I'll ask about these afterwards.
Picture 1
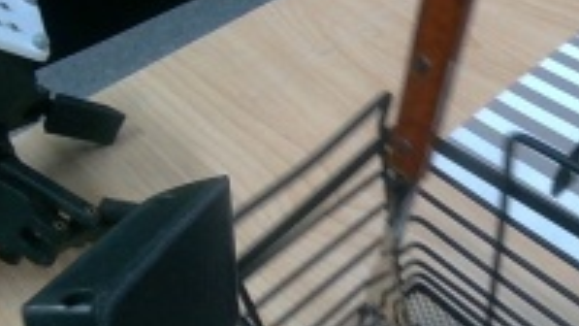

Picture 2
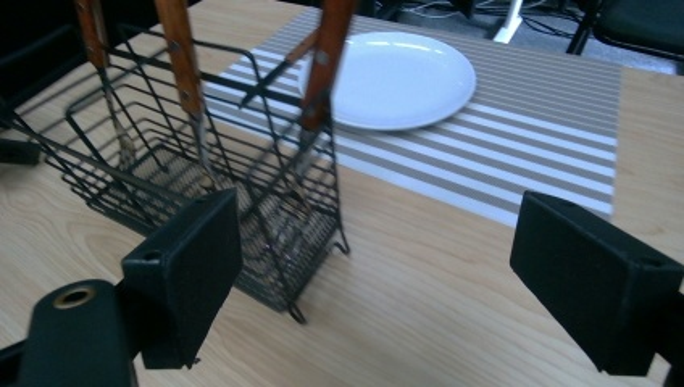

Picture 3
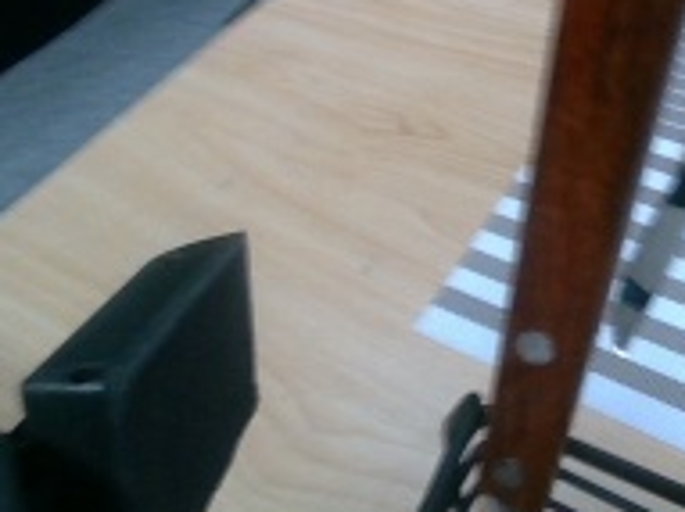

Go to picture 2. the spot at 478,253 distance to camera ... 27.0cm
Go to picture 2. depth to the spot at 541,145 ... 33.9cm
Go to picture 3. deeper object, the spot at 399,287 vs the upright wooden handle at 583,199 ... The spot at 399,287
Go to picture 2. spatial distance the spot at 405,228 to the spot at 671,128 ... 29.5cm
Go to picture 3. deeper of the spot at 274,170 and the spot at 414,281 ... The spot at 274,170
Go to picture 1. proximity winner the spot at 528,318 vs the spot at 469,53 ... The spot at 528,318
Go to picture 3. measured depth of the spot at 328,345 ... 31.2cm
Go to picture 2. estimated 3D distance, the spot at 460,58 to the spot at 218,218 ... 41.6cm
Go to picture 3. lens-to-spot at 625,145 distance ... 9.8cm
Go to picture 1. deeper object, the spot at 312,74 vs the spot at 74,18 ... The spot at 74,18
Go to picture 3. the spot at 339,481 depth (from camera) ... 27.5cm
